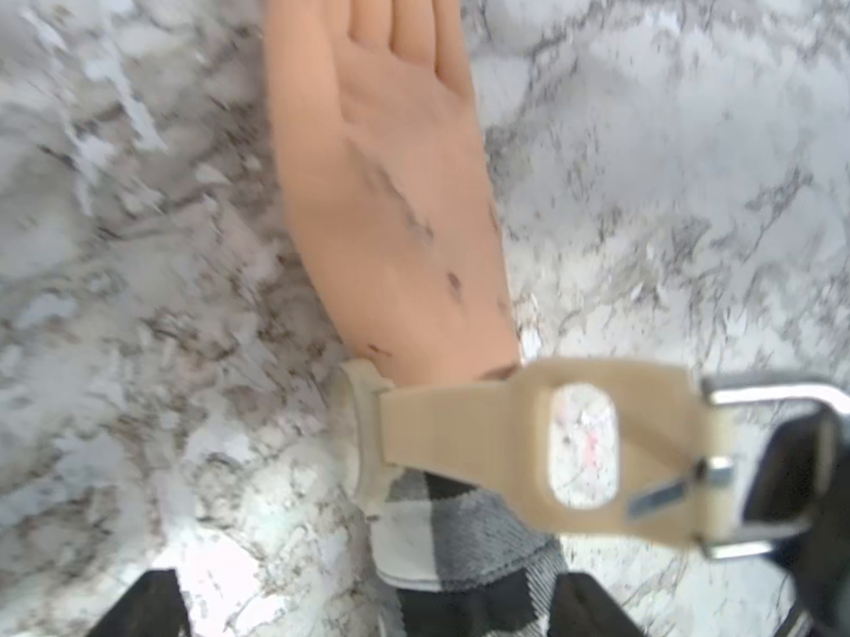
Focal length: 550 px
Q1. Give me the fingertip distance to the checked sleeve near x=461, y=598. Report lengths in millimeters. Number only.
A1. 50

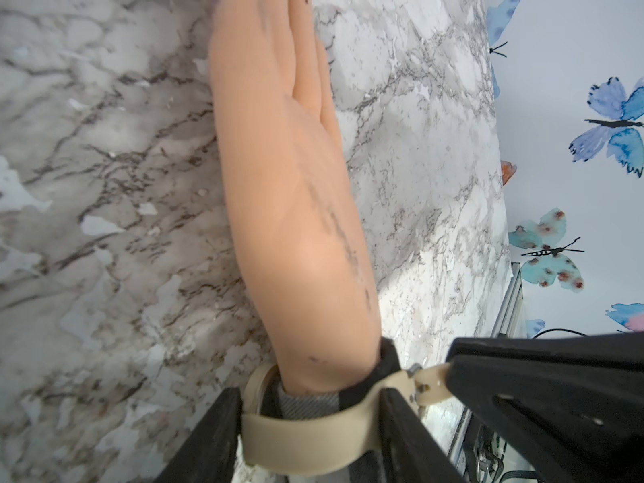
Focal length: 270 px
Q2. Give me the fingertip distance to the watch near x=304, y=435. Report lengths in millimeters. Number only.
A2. 24

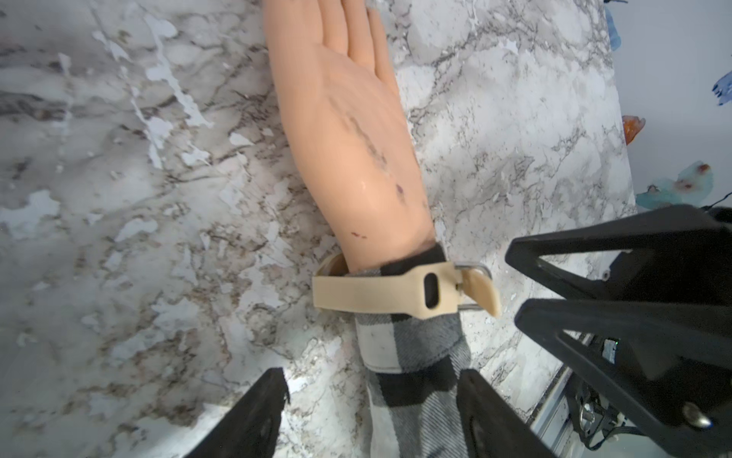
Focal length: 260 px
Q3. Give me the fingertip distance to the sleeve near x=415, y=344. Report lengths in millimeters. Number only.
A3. 24

